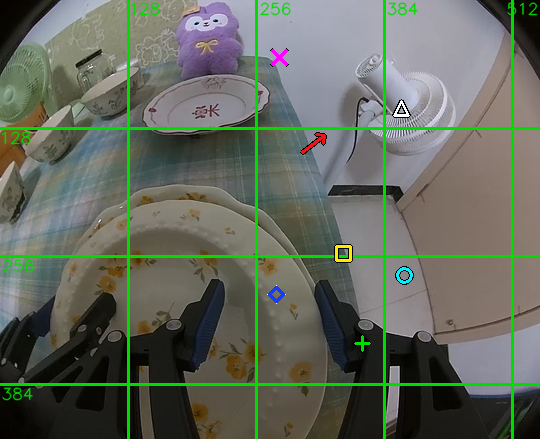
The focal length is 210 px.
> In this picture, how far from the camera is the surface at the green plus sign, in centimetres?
about 6.7 cm
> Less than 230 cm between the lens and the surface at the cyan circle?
yes
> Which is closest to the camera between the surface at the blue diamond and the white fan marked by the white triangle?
the surface at the blue diamond
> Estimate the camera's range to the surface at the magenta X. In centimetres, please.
about 41.5 cm
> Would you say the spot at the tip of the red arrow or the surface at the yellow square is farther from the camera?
the spot at the tip of the red arrow
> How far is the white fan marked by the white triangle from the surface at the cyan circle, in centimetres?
about 86.9 cm
